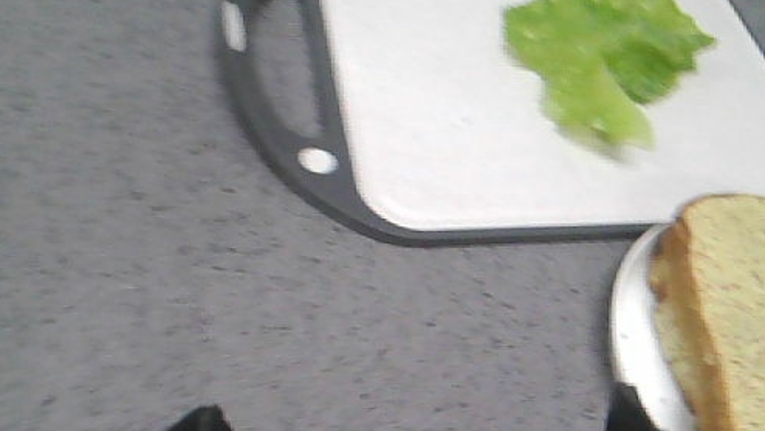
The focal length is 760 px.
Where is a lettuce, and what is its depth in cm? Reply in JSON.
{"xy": [610, 51], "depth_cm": 44.8}
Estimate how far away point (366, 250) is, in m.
0.348
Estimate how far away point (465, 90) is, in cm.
42.0
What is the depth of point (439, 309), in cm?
34.1
